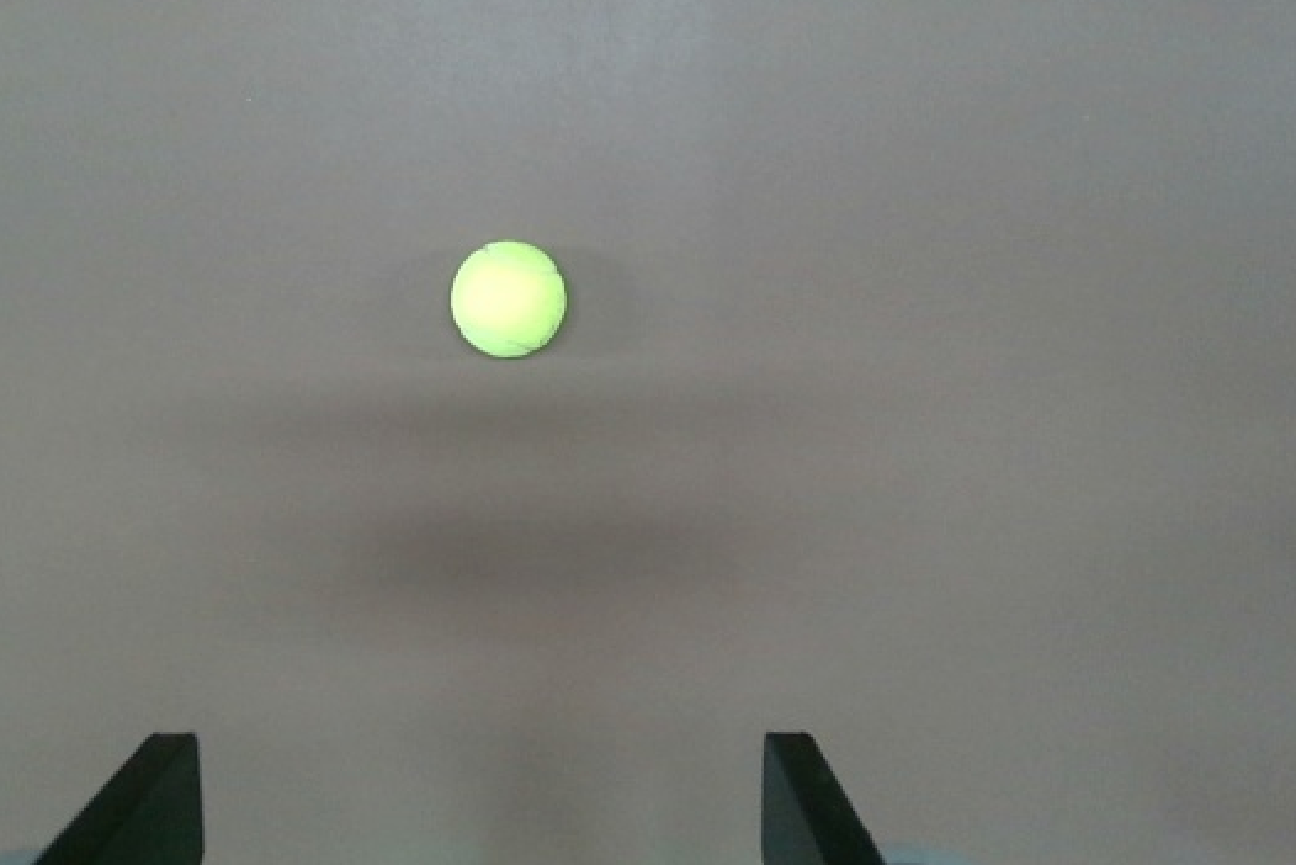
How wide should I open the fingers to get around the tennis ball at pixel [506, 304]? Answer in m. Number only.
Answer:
0.07
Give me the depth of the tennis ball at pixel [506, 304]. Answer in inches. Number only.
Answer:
21
